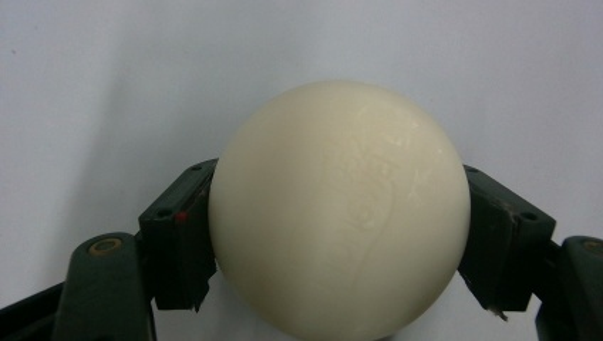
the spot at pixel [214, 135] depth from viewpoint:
0.11 m.
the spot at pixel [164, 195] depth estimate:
0.08 m.
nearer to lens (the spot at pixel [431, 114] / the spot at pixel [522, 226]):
The spot at pixel [522, 226].
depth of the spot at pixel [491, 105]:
0.11 m.
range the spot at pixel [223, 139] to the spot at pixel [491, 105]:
0.10 m.
